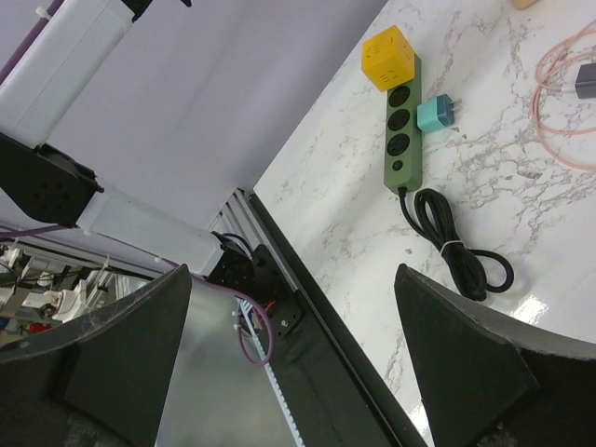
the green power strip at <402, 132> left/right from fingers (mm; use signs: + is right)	161
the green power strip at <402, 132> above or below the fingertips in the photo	above
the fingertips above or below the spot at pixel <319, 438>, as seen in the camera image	above
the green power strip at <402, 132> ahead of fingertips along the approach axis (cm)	37
